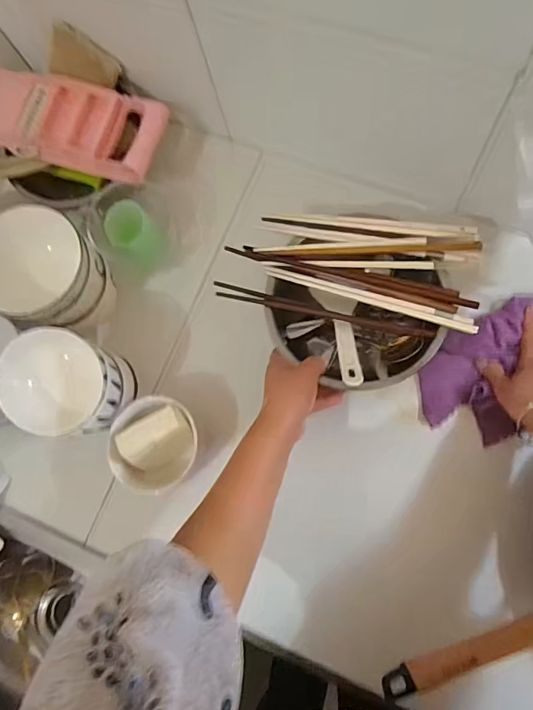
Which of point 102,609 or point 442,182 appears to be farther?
point 442,182

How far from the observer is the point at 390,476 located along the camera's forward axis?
0.54 m

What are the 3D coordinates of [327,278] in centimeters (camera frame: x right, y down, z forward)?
(7.3, -8.5, 52.2)

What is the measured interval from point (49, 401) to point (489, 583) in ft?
1.82

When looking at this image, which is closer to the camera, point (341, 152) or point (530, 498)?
point (530, 498)

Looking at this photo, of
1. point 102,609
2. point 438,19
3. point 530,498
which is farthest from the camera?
point 438,19

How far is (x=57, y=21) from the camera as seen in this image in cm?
57.8

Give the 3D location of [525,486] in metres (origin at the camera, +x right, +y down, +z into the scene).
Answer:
(0.305, 0.157, 0.483)

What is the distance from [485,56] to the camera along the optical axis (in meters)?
0.55

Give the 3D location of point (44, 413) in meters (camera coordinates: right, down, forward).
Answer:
(-0.250, 0.071, 0.503)

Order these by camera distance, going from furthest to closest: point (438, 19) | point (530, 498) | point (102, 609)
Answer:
point (438, 19)
point (530, 498)
point (102, 609)

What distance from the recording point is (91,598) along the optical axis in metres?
0.34

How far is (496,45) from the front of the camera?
0.54 m

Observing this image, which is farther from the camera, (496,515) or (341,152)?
(341,152)

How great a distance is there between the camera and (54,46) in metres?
0.60

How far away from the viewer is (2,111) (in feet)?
1.98

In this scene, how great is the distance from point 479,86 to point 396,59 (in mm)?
107

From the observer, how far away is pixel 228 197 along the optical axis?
2.090 ft

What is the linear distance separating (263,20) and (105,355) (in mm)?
436

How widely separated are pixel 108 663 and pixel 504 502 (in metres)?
0.45

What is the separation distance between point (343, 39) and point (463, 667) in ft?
2.35

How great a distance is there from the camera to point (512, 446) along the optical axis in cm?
49.0

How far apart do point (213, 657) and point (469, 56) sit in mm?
687
